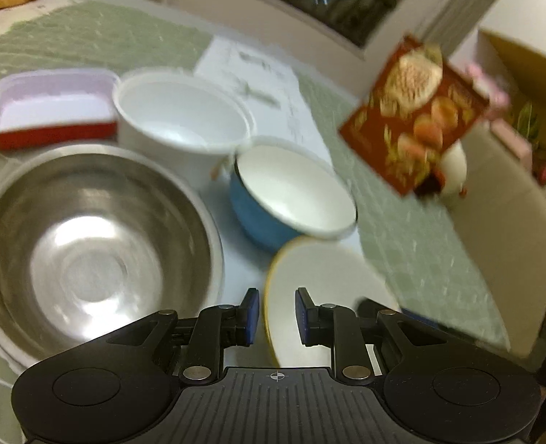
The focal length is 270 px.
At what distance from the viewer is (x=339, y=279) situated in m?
0.206

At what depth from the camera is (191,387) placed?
5.3 centimetres

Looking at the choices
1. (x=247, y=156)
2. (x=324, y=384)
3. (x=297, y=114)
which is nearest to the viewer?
(x=324, y=384)

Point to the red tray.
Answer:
(51, 109)

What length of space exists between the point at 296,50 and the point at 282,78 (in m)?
1.377

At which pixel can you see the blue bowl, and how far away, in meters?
(272,214), 0.214 meters

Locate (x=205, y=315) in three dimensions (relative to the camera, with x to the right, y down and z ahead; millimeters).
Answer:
(-24, 33, 91)

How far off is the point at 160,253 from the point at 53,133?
0.177m

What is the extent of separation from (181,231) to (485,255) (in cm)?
81.1

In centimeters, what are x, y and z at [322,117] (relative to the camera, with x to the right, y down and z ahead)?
(12.9, -27.7, 66.8)

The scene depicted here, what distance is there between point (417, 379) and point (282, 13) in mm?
2195

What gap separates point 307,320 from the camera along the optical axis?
104 millimetres

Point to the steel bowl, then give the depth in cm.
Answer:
(91,243), 17.3 cm

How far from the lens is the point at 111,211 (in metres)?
0.190

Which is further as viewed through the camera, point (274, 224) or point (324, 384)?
point (274, 224)

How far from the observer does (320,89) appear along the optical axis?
889 mm

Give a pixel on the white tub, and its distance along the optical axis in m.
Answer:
(178, 120), 0.287 m

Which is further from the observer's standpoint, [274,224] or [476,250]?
[476,250]

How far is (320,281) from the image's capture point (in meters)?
0.200

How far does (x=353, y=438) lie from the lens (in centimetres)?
3.8

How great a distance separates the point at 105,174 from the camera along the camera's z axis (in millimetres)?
178
